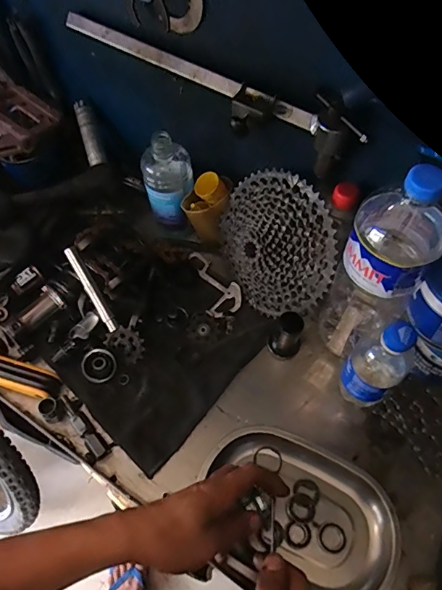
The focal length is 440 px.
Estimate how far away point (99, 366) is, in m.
0.579
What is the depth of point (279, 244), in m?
0.554
